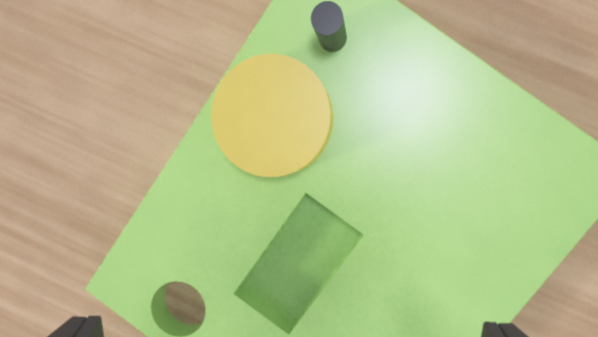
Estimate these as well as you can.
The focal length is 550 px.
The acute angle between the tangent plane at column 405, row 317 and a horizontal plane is 0°.
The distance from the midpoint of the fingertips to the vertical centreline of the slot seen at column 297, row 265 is 0.02 m.
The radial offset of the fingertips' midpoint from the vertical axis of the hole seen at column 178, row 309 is 0.07 m.
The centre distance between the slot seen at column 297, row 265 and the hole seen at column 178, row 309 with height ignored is 0.05 m.
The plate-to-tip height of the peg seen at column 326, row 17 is 0.03 m.
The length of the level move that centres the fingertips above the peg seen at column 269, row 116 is 0.05 m.
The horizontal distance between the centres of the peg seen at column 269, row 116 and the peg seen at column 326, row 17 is 0.04 m.
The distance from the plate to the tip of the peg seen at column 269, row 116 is 0.02 m.
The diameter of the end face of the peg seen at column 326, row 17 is 0.01 m.
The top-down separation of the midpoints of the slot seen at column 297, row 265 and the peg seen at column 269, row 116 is 0.06 m.
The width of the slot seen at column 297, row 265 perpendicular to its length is 0.03 m.
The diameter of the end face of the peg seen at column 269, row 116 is 0.04 m.
